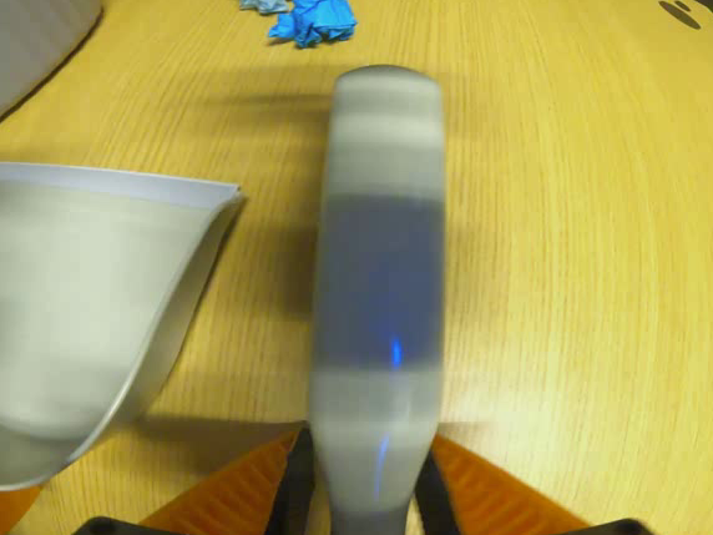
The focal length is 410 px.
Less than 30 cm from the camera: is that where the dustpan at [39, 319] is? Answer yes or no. Yes
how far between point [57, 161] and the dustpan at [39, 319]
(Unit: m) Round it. 0.10 m
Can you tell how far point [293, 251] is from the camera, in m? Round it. 0.17 m
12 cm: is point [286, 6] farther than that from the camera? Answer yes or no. Yes
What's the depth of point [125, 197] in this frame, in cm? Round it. 17 cm
